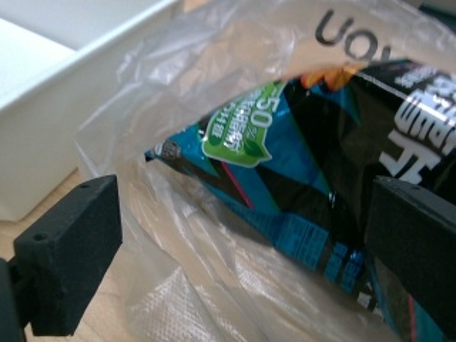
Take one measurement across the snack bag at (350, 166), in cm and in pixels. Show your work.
True span ≈ 11.4 cm
Endpoints: (291, 257), (418, 64)
Span in pixels = sqrt((418 - 291)^2 + (257 - 64)^2) = 231 px
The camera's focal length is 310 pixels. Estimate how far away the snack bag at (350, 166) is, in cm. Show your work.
Depth = focal length * true span / span in pixels = 310 * 11.4 / 231 = 15.3 cm
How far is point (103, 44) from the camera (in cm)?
15.2
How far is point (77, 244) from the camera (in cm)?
7.0
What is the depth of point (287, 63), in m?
0.242
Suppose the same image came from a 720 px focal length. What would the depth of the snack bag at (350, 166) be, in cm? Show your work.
Depth = focal length * true span / span in pixels = 720 * 11.4 / 231 = 35.5 cm
